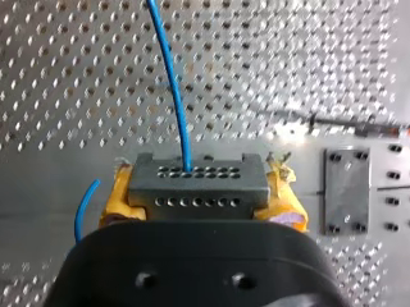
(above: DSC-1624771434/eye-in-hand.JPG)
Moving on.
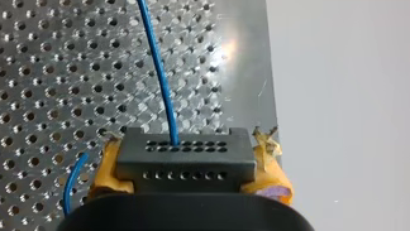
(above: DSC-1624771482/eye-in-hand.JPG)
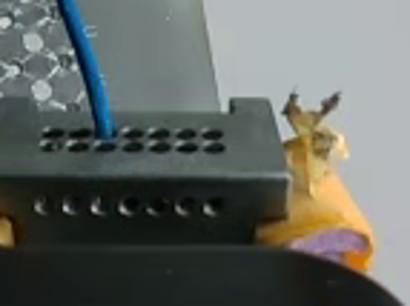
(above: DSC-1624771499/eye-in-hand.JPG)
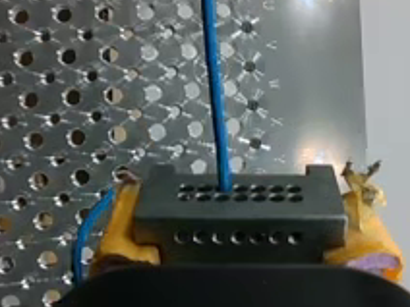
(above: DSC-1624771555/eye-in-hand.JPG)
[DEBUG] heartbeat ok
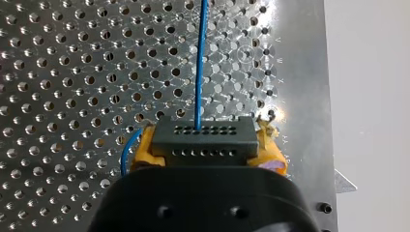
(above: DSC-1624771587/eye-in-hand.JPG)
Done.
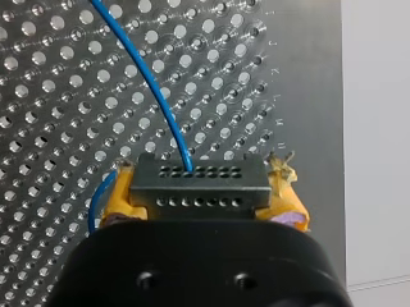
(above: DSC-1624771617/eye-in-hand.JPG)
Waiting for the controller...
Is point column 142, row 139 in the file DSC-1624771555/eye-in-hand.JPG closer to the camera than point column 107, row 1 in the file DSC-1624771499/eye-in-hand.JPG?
Yes
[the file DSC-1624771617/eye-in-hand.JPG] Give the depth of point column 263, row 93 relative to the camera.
Around 319 mm
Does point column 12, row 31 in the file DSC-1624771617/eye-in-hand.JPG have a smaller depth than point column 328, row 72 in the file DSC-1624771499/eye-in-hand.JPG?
Yes
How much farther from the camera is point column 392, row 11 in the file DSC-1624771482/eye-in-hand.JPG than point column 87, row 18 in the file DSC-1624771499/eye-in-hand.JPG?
102 mm
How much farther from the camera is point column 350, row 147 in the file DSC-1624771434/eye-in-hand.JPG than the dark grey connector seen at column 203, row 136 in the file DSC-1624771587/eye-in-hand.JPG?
324 mm
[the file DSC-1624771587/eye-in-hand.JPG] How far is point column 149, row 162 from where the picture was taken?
Around 116 mm
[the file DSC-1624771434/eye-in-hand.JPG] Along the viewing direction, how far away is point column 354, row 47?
Around 433 mm
